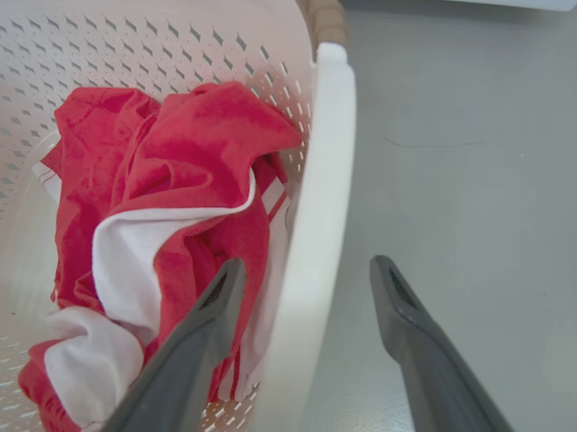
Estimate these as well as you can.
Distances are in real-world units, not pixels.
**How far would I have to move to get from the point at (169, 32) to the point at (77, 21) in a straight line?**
That's roughly 5.2 centimetres.

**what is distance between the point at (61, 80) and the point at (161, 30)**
Straight line: 8.9 centimetres.

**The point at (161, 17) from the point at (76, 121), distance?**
My estimate is 9.5 centimetres.

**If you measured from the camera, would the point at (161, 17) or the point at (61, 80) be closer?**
The point at (161, 17), it seems.

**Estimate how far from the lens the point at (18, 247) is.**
Estimated at 23.8 centimetres.

